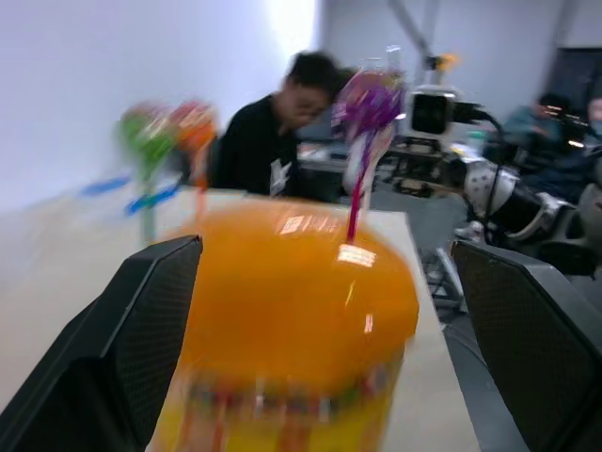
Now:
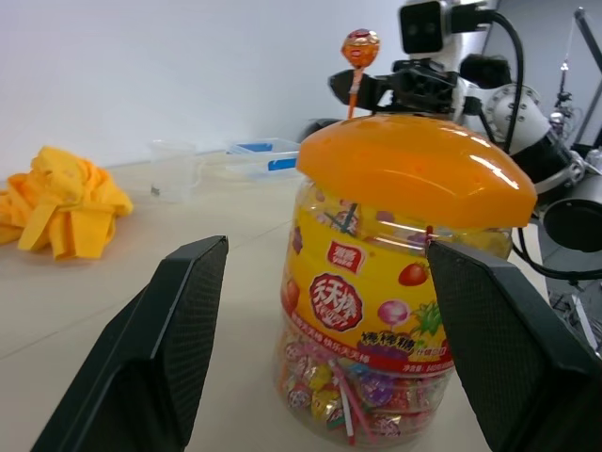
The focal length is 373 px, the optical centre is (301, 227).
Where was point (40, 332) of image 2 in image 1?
out of view
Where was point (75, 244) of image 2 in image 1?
out of view
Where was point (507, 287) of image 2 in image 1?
on the gripper
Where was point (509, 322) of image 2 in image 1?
on the gripper
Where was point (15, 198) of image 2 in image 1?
out of view
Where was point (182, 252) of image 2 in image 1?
on the gripper
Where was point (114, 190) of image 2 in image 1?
out of view
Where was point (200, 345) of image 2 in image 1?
on the gripper
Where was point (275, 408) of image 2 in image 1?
out of view
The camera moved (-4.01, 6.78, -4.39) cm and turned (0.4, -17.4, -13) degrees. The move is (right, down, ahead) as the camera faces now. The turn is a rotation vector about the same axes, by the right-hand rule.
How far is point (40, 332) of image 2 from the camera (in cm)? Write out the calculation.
Match in image 1: out of view, so can't triangulate
Depth by eye ≈ 28.9 cm
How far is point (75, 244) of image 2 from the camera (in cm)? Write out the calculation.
Match in image 1: out of view, so can't triangulate
Depth by eye ≈ 38.2 cm
